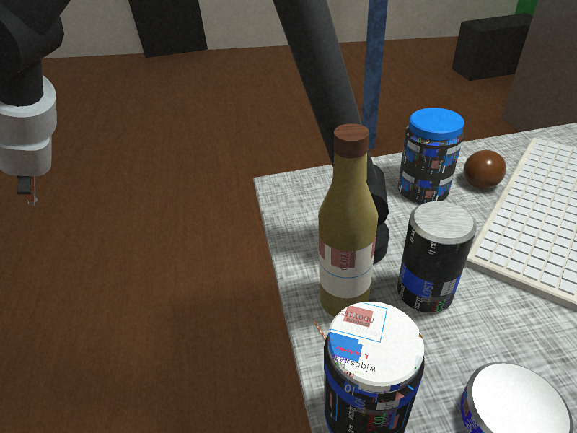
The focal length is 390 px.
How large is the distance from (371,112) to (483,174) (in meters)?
1.290

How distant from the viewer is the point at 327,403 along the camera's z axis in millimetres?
342

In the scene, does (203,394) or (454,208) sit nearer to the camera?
(454,208)

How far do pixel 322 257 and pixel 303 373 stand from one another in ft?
0.407

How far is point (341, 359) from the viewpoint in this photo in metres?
0.284

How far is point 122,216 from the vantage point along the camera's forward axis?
5.485 feet

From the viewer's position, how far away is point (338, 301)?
0.446m

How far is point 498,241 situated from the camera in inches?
20.65

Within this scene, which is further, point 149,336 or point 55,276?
point 55,276

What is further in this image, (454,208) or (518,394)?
(454,208)

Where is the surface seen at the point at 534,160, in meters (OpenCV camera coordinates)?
(0.409, -0.093, 0.654)

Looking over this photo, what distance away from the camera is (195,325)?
123.8 cm

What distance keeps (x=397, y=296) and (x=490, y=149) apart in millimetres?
398

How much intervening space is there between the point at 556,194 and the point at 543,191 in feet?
0.056

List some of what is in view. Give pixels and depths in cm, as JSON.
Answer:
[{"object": "ball", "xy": [485, 169], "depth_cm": 59.2}, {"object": "jar", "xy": [371, 369], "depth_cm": 27.7}, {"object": "can", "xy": [435, 255], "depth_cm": 39.9}]

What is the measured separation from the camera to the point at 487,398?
1.156 ft

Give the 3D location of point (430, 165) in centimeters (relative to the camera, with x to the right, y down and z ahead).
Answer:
(20.3, -7.2, 56.0)

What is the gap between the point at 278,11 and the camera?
35.4 cm
